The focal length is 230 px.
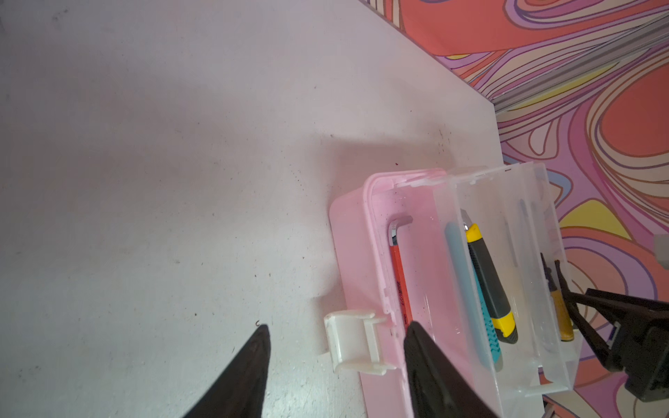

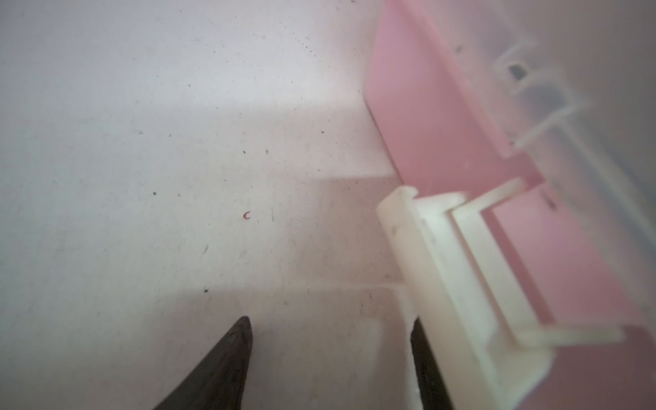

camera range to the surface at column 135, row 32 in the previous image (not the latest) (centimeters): 18
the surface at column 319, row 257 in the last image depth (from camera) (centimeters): 11
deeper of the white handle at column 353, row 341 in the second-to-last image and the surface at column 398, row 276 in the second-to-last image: surface at column 398, row 276 in the second-to-last image
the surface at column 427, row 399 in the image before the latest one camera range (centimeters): 8
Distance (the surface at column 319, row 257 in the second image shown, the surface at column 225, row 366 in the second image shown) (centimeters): 6
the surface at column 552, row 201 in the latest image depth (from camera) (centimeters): 6
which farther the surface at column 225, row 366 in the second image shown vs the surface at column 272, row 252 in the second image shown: surface at column 272, row 252 in the second image shown
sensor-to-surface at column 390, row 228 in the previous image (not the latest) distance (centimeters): 31
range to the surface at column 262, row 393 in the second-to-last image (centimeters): 8
